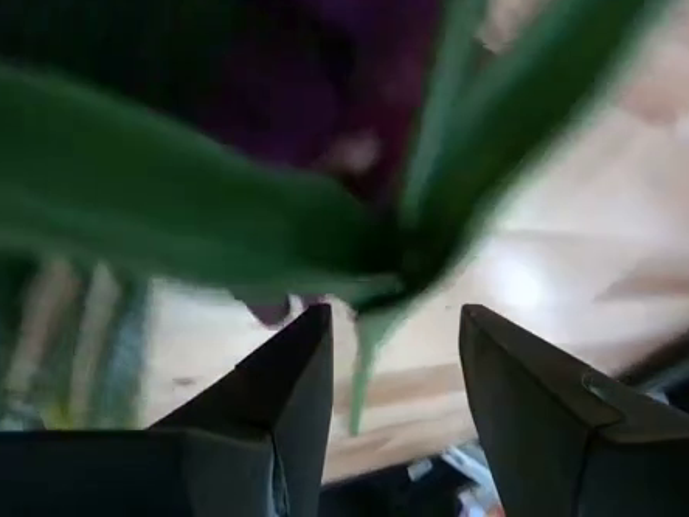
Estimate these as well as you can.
The end effector points straight at the green stem seen at column 362, row 370 after shifting 6 millimetres to the left and 59 millimetres down.
Measured along the approach axis, the fingertips are short of the green stem seen at column 362, row 370 by 71 millimetres.
